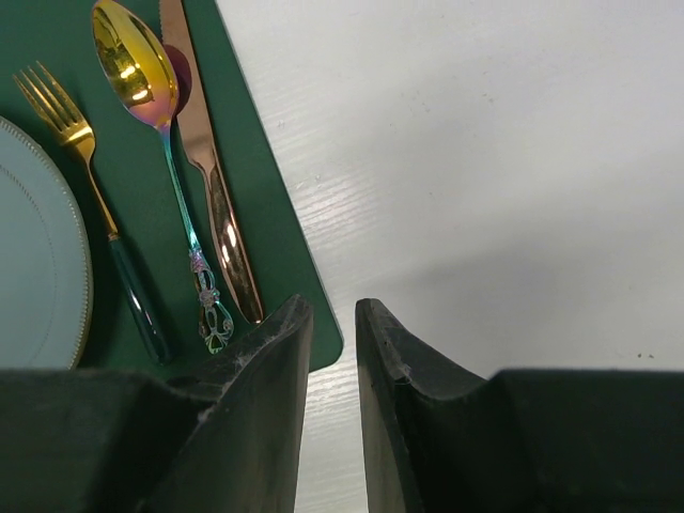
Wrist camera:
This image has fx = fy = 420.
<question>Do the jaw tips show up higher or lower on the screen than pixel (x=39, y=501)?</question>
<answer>higher</answer>
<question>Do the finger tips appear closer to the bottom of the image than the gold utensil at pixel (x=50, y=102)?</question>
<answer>yes</answer>
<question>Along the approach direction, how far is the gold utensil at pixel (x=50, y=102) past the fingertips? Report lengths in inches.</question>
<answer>6.1 in</answer>
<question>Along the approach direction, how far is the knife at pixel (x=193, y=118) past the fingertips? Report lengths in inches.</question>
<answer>5.3 in</answer>
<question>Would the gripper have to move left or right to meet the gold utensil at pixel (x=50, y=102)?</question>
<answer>left</answer>
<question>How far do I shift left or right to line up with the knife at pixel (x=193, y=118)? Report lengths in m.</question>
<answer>left: 0.083 m</answer>
